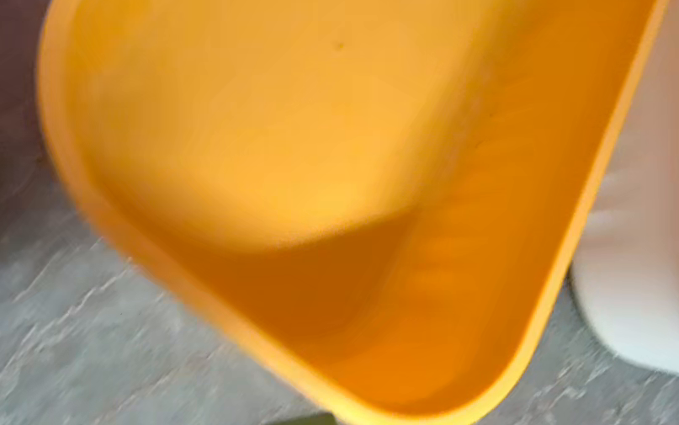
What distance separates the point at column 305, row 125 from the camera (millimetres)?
Approximately 223 mm.

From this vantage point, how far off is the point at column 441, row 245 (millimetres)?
I'd estimate 235 mm.

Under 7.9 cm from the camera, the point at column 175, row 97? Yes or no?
no

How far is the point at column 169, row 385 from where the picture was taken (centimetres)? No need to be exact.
The camera is 19 cm from the point at column 169, row 385.

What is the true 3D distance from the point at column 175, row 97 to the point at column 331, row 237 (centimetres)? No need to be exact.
I'd say 8 cm.

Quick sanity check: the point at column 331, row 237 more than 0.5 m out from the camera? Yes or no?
no

